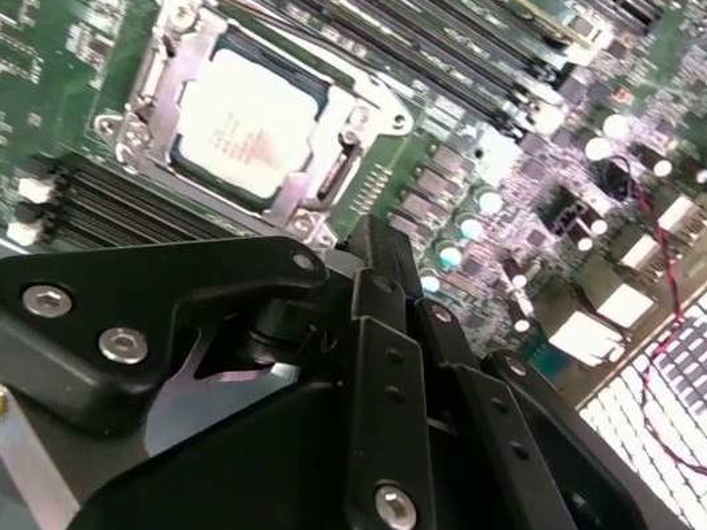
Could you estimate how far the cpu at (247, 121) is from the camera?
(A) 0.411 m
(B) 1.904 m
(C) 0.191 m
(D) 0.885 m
(C) 0.191 m
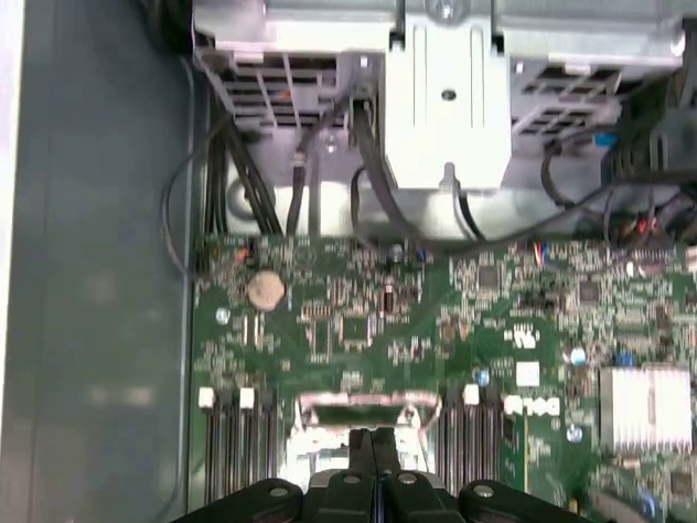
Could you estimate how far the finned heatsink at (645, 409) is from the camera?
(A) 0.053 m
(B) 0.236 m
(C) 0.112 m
(B) 0.236 m
